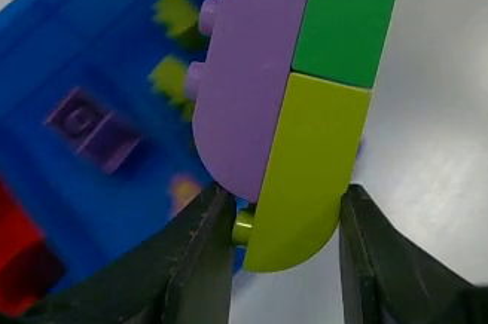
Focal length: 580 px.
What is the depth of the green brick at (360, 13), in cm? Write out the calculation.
Real size ≈ 1.8 cm
Edge pixels: (308, 1), (389, 21)
Size in the image = √((389 - 308)² + (21 - 1)²) = 83 px
Depth = focal length × real size / size in the image = 580 × 1.8 / 83 = 12.6 cm
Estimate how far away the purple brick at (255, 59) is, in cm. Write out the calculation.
Real size ≈ 1.9 cm
Edge pixels: (208, 48), (289, 67)
Size in the image = √((289 - 208)² + (67 - 48)²) = 83 px
Depth = focal length × real size / size in the image = 580 × 1.9 / 83 = 13.3 cm
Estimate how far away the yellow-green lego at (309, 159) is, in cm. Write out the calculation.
Real size ≈ 4.5 cm
Edge pixels: (270, 271), (336, 83)
Size in the image = √((336 - 270)² + (271 - 83)²) = 199 px
Depth = focal length × real size / size in the image = 580 × 4.5 / 199 = 13.1 cm
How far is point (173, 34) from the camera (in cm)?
37.8
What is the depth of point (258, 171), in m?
0.13
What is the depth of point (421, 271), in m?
0.09
